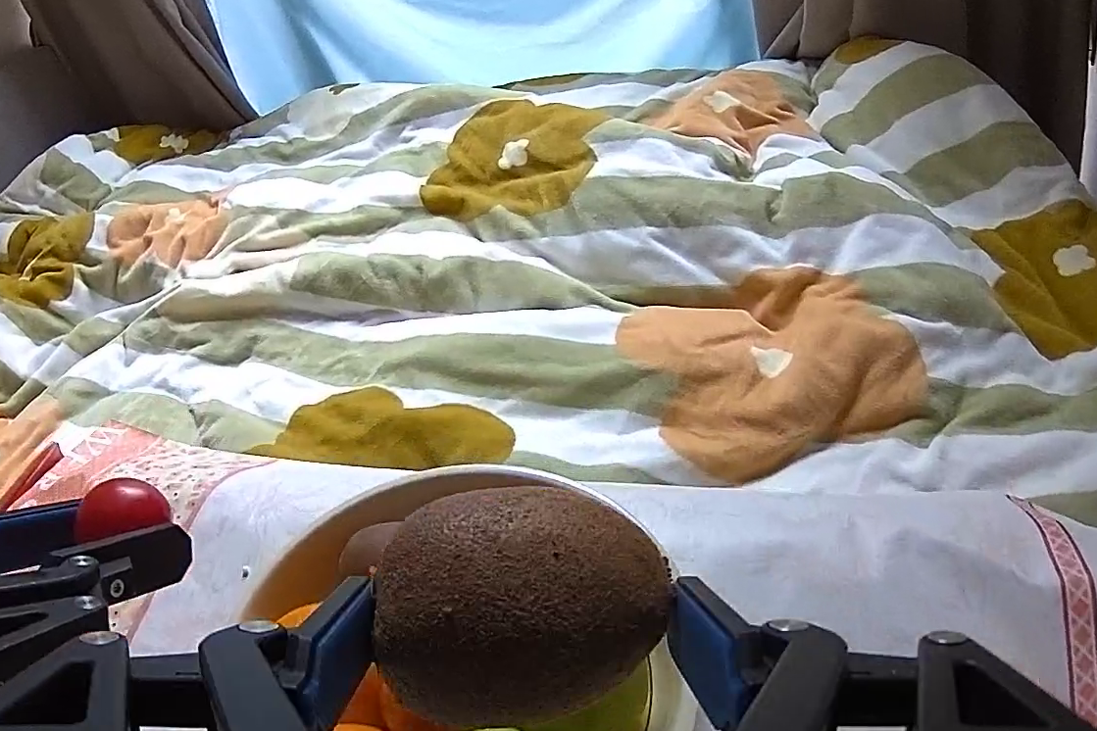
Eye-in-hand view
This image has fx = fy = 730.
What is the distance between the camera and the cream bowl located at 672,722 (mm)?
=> Around 233 mm
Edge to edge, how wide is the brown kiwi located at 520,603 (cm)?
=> Around 5.2 cm
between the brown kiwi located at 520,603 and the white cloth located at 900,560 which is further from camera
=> The white cloth
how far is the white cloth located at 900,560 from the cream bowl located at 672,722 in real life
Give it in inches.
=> Around 5.2 in
